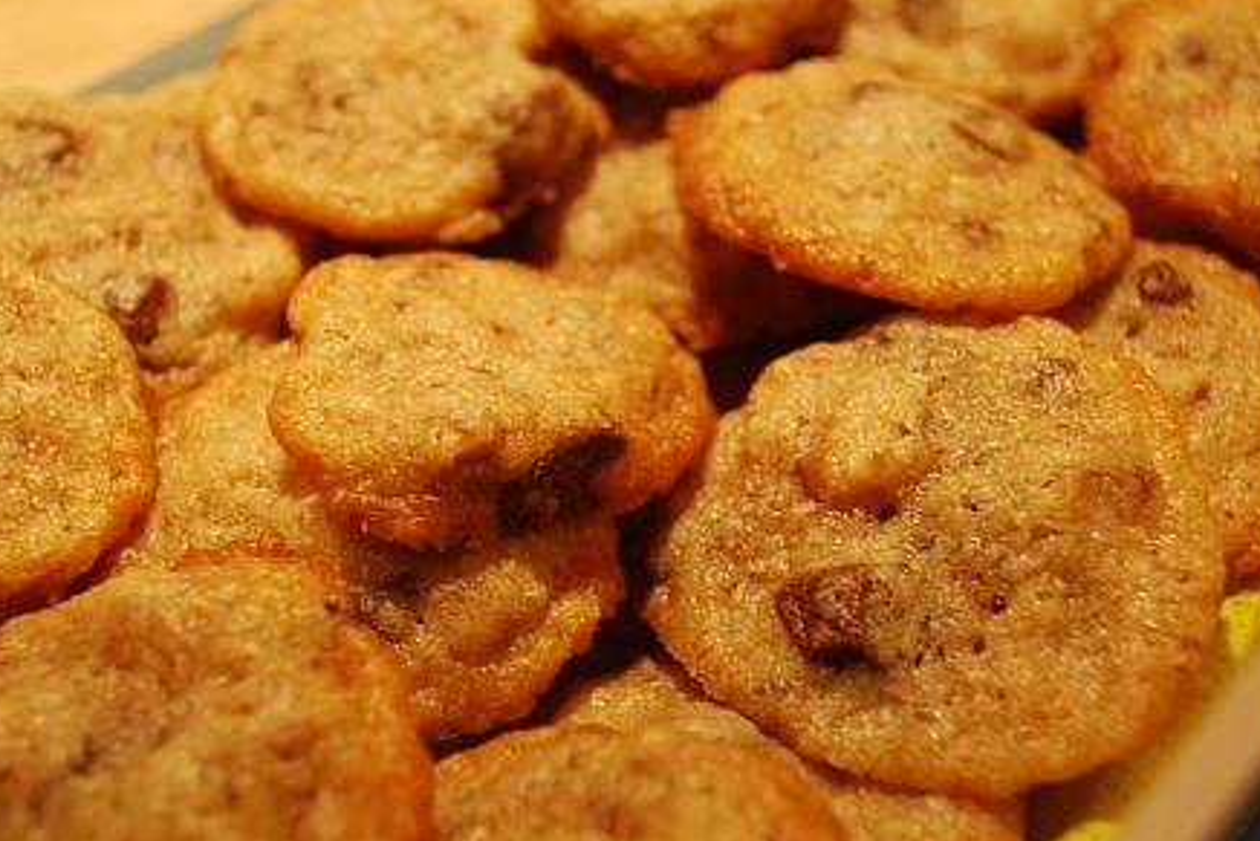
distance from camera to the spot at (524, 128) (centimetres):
29.0
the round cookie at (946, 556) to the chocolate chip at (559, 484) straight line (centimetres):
4.4
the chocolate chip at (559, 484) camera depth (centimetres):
25.6
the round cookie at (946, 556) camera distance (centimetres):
25.5
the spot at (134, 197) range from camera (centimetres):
29.2
